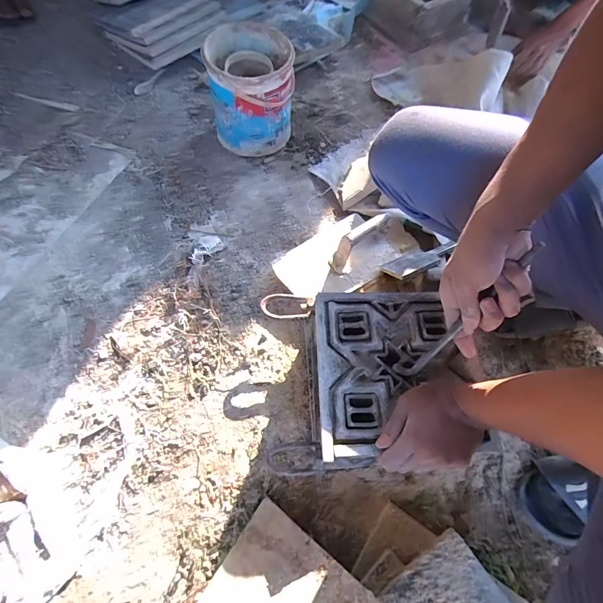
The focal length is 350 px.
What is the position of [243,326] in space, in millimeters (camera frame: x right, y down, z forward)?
(-107, 46, 644)

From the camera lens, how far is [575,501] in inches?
20.11

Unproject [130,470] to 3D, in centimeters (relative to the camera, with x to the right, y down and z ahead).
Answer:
(-25.9, 25.6, 53.4)

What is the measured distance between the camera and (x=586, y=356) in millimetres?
635

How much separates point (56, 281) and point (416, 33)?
1.10 meters

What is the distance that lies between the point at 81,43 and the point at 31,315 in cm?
72.8

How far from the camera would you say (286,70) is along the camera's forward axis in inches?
27.09

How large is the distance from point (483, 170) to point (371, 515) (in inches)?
19.66

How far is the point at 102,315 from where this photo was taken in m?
0.64

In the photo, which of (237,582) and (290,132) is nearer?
(237,582)

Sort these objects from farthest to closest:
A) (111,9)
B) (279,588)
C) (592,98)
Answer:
(111,9) > (279,588) > (592,98)

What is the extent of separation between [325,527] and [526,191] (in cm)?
50.5

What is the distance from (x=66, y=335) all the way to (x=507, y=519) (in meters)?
0.78

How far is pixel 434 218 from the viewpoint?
1.611 feet

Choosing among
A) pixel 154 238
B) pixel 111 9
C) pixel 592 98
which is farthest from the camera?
pixel 111 9

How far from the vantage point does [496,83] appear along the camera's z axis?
742 millimetres

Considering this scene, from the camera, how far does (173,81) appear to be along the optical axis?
0.90 metres

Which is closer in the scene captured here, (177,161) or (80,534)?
(80,534)

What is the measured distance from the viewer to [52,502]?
20.03 inches

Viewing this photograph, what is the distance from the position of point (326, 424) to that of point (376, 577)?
0.20 m

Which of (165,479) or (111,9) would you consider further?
(111,9)

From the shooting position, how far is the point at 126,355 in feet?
1.98

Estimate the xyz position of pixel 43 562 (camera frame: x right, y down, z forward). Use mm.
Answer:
(-346, 350, 475)
